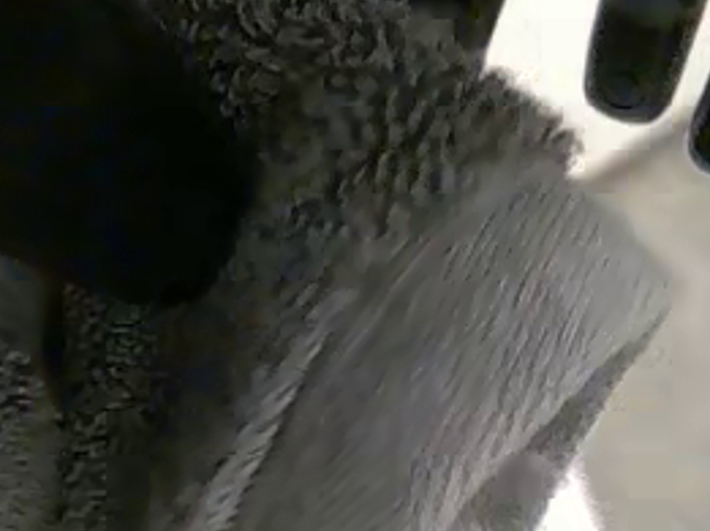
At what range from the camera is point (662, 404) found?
768mm

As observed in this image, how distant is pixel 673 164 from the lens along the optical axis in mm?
871

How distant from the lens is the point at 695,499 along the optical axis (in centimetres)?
71.4

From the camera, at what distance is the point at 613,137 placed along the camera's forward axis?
0.892 meters

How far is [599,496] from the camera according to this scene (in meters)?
0.760
